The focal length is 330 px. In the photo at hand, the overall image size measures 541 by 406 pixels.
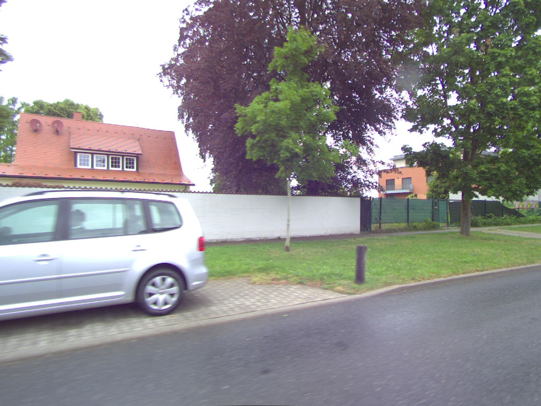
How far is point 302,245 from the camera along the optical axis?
1134 cm

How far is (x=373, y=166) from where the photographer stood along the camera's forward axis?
19568mm

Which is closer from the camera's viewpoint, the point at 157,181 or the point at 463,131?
the point at 463,131

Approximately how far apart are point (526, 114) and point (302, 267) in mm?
11405

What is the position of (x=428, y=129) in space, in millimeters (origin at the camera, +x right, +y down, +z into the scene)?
(7767, -3480, 16781)

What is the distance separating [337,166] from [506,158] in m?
8.11

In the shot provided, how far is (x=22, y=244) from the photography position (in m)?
3.66

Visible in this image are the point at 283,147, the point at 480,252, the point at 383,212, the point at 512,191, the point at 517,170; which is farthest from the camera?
the point at 383,212

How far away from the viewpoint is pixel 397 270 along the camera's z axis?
7.12 metres

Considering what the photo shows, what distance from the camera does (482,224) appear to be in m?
23.3

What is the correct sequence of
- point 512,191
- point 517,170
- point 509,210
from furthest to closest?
1. point 509,210
2. point 517,170
3. point 512,191

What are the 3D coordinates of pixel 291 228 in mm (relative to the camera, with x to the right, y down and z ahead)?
(1013, 1162, 16007)

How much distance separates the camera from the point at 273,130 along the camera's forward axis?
938 centimetres

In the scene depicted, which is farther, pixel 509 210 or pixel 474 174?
pixel 509 210

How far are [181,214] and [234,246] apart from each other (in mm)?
6370

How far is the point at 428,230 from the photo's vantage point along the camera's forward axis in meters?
18.3

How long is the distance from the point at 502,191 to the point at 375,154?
5.99 meters

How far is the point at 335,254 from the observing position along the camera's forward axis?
30.6 ft

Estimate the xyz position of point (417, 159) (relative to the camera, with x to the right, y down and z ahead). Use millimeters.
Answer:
(7324, -2073, 16997)

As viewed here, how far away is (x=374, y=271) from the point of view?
23.4 feet

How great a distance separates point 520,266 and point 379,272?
4.66 m

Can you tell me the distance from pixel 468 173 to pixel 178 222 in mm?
13523

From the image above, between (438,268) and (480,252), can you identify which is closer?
(438,268)
